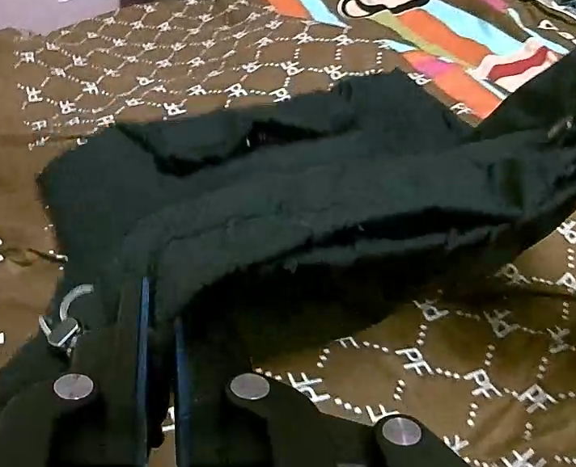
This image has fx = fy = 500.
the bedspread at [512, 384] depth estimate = 16 in
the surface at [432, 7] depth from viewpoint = 44 in
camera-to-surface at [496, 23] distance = 40 in
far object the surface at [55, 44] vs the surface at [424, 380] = The surface at [55, 44]
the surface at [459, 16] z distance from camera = 42 in
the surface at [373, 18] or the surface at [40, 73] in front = The surface at [40, 73]
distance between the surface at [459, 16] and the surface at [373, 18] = 9 in
